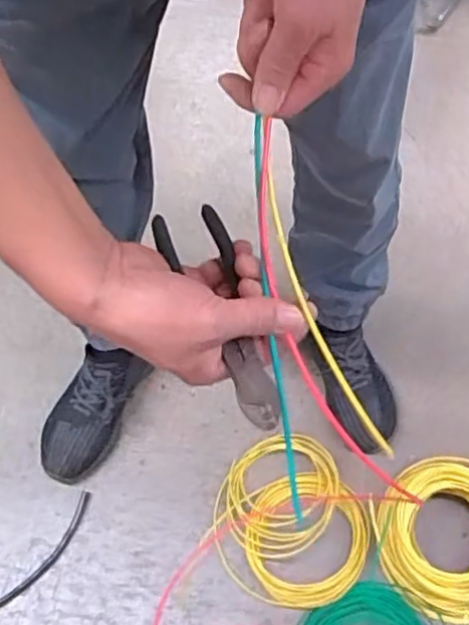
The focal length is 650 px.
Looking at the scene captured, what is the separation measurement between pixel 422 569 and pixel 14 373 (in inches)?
27.46

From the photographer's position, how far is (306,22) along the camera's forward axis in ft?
1.250

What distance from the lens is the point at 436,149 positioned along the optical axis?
128.6cm

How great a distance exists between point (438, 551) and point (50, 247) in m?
0.791

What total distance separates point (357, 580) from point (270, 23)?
29.79 inches

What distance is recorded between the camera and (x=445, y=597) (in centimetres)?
84.9

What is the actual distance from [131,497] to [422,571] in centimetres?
43.4

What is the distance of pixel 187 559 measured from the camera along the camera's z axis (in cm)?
94.9

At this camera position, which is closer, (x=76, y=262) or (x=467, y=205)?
(x=76, y=262)

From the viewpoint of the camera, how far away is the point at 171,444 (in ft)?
3.375

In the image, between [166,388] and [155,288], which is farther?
[166,388]

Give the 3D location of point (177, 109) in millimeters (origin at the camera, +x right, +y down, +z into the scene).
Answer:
(-117, -432, 1391)

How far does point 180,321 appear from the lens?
1.282 feet

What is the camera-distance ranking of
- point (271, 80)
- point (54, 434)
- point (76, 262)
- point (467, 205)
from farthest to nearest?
1. point (467, 205)
2. point (54, 434)
3. point (271, 80)
4. point (76, 262)

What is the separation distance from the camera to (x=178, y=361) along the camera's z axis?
40.3 centimetres

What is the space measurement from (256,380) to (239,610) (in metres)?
0.605

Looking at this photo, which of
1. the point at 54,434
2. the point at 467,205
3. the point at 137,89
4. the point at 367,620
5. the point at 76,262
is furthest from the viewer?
the point at 467,205

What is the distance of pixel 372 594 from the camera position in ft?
2.955

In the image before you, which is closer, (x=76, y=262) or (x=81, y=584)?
(x=76, y=262)

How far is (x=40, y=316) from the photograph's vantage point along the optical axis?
3.708 ft

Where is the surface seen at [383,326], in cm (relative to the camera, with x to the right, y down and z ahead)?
(25.4, 2.3, 108.2)

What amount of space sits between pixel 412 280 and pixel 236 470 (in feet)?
1.501

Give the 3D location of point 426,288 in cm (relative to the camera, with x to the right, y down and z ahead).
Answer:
(34.7, -4.4, 113.6)
